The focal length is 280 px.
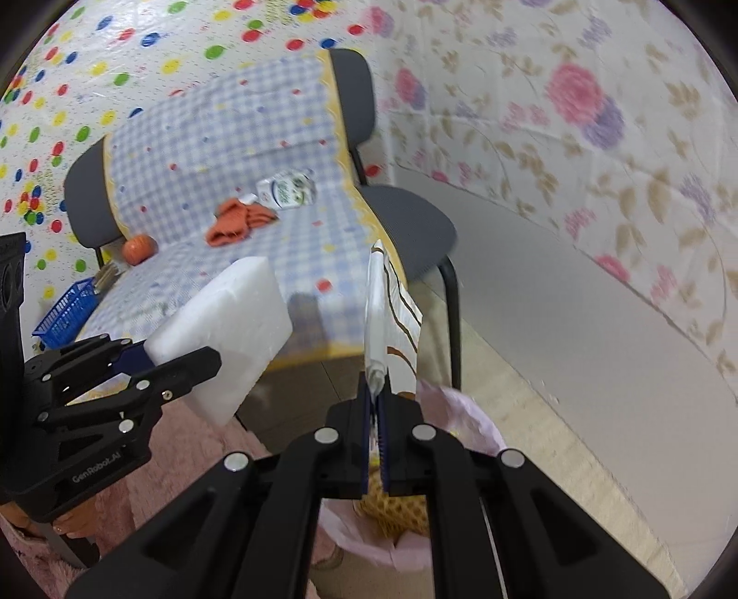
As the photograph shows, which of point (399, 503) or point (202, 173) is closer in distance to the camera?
point (399, 503)

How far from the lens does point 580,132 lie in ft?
0.947

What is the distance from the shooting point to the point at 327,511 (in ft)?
0.943

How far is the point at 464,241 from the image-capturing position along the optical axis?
28.18 inches

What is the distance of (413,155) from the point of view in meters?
0.742

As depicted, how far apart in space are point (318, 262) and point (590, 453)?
2.470 feet

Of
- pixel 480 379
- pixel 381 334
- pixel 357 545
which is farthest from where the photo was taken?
pixel 480 379

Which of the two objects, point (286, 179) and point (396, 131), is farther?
point (396, 131)

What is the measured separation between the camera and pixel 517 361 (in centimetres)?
68.5

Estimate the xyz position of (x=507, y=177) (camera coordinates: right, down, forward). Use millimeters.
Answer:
(285, -273, 487)

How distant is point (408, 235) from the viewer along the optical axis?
352mm

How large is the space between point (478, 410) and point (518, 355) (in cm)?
38.9

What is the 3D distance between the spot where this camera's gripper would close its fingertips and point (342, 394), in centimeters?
63.3

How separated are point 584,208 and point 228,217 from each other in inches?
24.31

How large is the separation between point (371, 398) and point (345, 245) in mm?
279

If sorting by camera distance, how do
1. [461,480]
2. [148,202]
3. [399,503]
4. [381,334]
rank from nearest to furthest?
[461,480] → [381,334] → [399,503] → [148,202]

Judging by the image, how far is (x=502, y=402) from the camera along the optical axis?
0.644 m

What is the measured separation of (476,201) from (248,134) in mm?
537

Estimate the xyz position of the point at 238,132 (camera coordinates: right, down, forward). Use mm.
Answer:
(-273, -374, 465)

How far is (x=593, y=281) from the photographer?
1.280ft

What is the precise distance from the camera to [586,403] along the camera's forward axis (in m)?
0.475

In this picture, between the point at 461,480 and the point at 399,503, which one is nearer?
the point at 461,480

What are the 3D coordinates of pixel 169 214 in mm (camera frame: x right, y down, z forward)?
(-449, -219, 501)

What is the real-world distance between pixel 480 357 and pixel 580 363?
0.314 metres

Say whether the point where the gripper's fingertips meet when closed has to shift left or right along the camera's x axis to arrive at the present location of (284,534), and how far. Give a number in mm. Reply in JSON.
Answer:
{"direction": "left", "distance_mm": 18}

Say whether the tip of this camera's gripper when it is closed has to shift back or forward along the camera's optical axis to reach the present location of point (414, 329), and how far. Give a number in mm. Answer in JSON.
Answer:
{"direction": "forward", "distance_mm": 45}

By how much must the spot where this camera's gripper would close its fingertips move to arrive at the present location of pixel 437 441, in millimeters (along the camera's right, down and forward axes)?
(19, 1, -55)
